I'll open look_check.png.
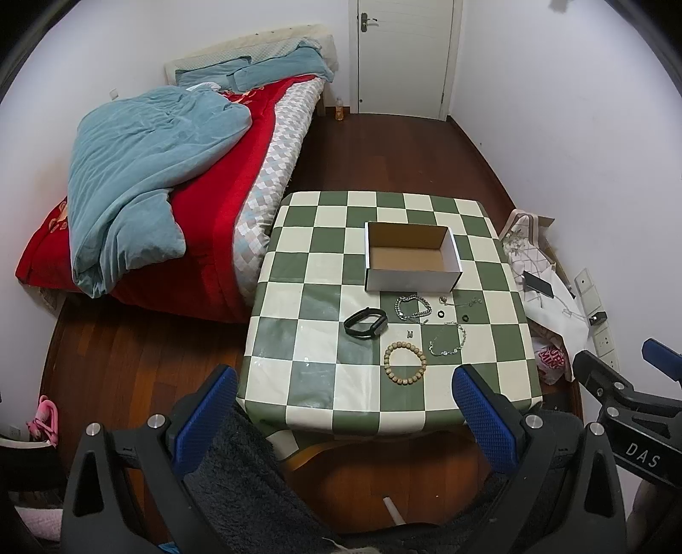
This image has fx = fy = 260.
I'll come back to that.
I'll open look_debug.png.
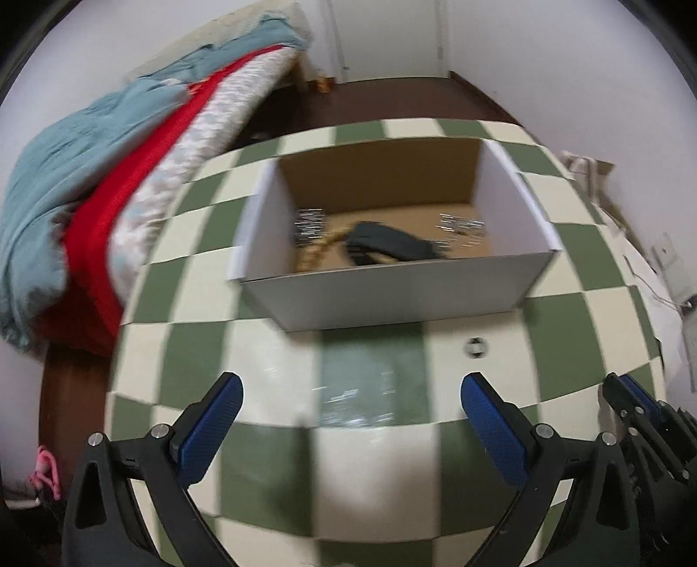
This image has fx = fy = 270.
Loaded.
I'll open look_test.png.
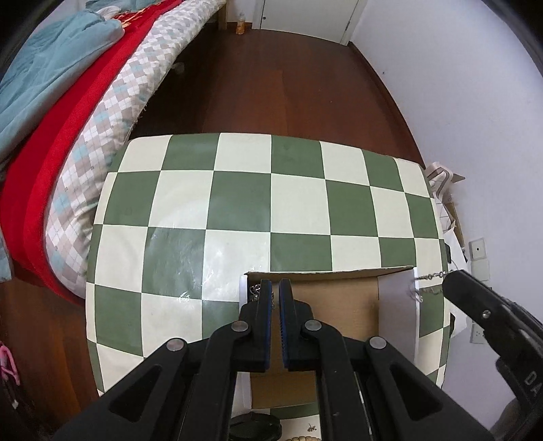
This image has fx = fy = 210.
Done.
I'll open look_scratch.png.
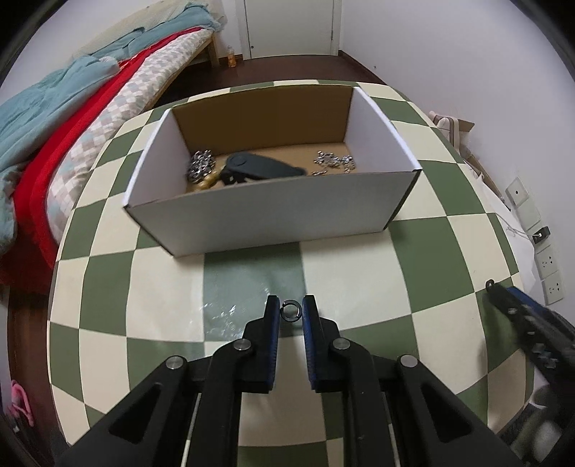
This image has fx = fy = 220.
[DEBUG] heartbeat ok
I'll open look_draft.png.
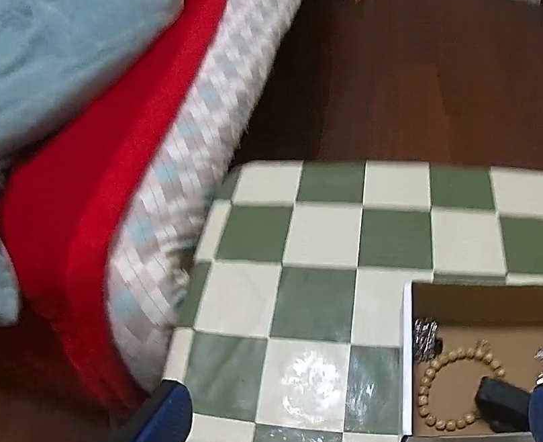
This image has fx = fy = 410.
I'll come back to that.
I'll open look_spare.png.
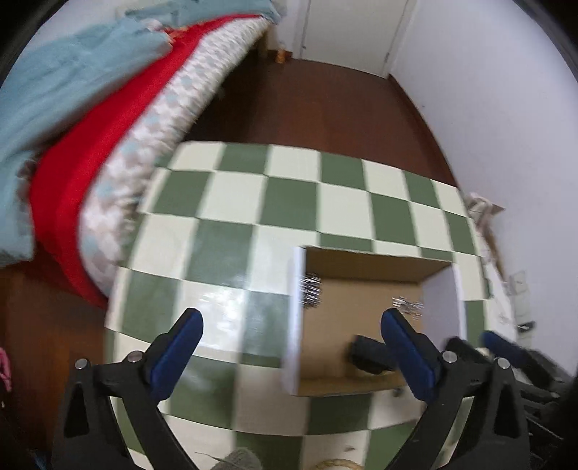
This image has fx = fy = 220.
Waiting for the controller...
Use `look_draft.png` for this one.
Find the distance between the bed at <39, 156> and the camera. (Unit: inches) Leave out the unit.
20.7
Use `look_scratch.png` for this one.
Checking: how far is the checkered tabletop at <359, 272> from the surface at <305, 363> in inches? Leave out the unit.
2.9
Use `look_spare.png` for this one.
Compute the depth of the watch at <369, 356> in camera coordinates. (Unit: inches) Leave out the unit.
6.4
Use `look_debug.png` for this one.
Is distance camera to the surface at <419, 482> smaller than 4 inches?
no
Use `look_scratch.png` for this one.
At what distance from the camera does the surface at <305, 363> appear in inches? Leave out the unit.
5.0
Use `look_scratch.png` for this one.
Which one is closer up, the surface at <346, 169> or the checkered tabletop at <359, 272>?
checkered tabletop at <359, 272>
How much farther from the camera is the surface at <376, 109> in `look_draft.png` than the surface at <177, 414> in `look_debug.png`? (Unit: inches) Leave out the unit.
41.5
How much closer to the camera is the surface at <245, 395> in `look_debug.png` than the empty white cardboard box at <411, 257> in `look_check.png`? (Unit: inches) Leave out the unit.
14.6
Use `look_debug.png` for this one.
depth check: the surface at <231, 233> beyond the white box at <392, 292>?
yes
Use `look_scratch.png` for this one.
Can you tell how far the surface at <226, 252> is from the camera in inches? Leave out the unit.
6.4
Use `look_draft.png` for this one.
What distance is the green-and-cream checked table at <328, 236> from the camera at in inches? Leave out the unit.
16.4
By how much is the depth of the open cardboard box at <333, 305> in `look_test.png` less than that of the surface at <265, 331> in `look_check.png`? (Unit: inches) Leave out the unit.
9.1
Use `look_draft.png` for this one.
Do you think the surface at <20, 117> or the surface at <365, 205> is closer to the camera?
surface at <365, 205>
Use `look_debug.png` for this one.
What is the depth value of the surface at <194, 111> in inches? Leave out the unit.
18.8
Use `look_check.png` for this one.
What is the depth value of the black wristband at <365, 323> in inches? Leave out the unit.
18.2
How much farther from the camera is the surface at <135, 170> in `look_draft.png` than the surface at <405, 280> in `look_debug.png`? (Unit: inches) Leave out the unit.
14.0
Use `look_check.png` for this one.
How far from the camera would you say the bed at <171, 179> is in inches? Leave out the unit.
22.0
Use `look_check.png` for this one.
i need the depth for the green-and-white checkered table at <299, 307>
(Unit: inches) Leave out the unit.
18.9
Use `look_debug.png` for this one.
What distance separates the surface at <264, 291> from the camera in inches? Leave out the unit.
5.4
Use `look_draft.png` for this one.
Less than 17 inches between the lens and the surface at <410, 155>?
no
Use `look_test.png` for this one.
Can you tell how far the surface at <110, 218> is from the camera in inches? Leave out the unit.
8.2
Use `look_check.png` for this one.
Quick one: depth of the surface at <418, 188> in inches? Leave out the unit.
53.6
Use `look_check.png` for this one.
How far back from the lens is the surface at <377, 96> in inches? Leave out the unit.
72.9
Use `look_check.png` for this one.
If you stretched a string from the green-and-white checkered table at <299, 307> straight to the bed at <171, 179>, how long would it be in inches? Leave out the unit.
20.5
